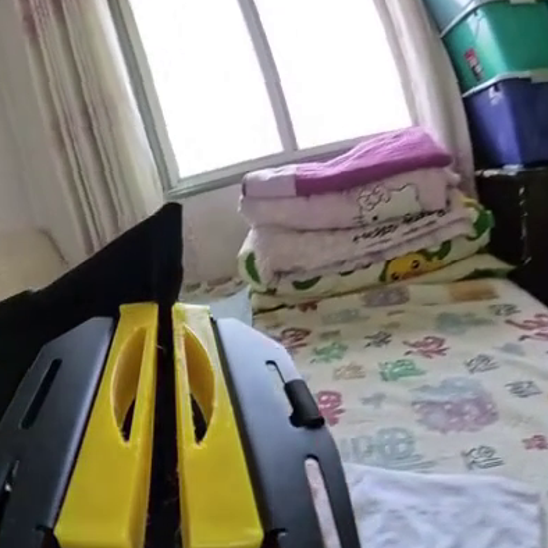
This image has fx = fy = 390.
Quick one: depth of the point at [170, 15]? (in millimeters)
The camera is 2206 millimeters from the point at [170, 15].

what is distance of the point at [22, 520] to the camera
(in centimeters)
Roughly 4.8 centimeters.

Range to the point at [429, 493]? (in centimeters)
The camera is 54.9 centimeters from the point at [429, 493].

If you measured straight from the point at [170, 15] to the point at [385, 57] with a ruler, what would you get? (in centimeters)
Best guess: 135.6 centimeters.

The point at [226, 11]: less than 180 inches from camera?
yep

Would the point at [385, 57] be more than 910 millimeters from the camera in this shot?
yep

